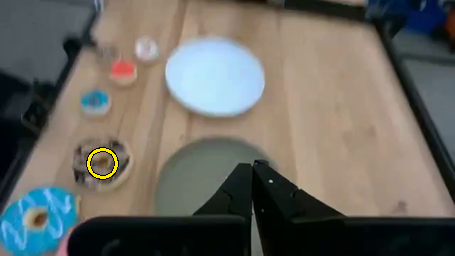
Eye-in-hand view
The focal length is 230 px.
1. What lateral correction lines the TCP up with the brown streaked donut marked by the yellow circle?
18.7 cm left
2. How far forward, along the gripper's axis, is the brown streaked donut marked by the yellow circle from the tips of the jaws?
approx. 18.5 cm
